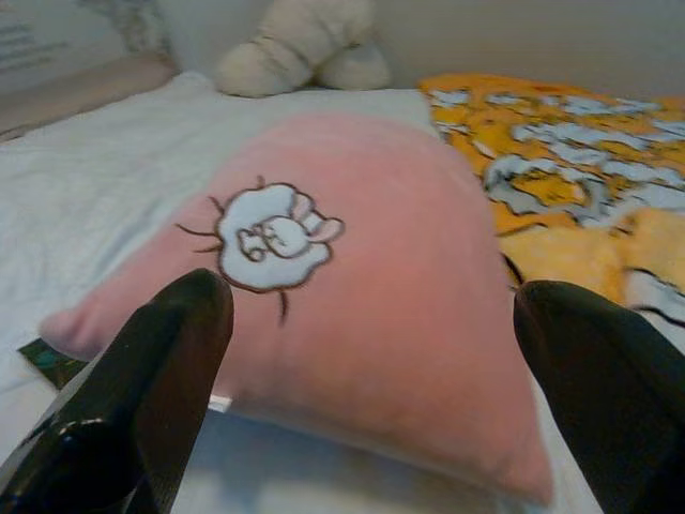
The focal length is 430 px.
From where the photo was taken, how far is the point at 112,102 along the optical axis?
3.319 feet

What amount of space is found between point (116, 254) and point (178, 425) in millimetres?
439

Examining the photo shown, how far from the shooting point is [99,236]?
48.9cm

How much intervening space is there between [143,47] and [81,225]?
88.4 centimetres

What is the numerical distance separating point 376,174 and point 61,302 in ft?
0.983

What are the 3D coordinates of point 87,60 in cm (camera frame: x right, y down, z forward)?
(-58.0, -44.1, 98.9)

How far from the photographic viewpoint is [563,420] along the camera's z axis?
8.6cm

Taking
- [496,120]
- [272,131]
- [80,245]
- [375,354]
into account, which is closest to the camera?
[375,354]

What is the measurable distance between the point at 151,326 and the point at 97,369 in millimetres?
11

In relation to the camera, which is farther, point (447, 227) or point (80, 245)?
point (80, 245)

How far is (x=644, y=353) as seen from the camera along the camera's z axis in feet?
0.221

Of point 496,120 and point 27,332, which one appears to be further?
point 496,120

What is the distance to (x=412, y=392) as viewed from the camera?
0.711 ft

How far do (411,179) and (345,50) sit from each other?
0.937 m

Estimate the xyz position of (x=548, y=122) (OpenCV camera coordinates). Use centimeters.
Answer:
(41.2, -26.4, 87.1)

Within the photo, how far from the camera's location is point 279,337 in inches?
8.55

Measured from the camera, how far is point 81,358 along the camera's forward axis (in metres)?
0.219

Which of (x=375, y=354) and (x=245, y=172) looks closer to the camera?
(x=375, y=354)

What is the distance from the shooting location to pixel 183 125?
2.819ft

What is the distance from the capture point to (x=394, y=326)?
0.224 metres

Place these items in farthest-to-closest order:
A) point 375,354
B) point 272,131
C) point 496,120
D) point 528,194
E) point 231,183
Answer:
point 496,120, point 528,194, point 272,131, point 231,183, point 375,354

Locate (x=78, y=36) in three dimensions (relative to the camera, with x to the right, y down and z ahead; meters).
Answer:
(-0.585, -0.483, 0.966)

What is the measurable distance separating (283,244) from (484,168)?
0.473m
